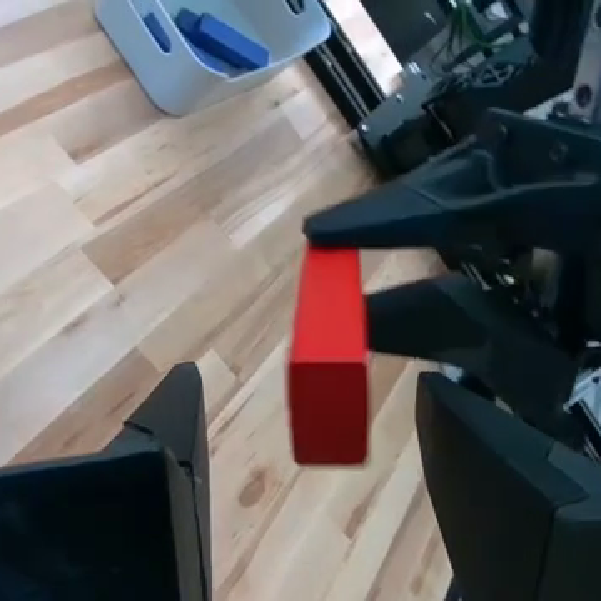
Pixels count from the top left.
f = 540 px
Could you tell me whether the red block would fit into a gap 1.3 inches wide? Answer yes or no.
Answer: yes
